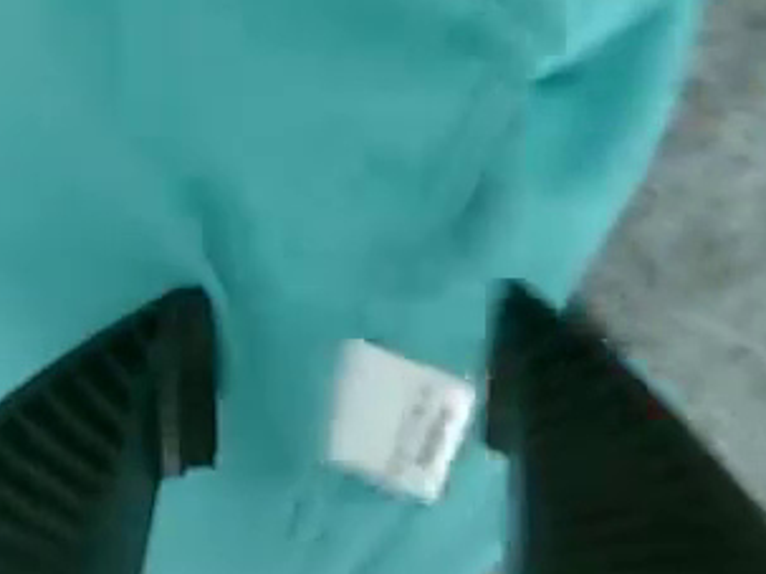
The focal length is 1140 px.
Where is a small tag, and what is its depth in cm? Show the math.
Location: (403, 413)
Opposite edges: (335, 399), (457, 446)
Size in pixels = √((457 − 335)² + (446 − 399)²) = 131 px
Physical size ≈ 1.6 cm
Distance from the camera = focal length × physical size ÷ size in pixels = 1140 × 1.6 ÷ 131 = 13.9 cm
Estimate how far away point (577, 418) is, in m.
0.103
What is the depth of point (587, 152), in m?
0.128
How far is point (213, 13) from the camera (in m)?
0.126
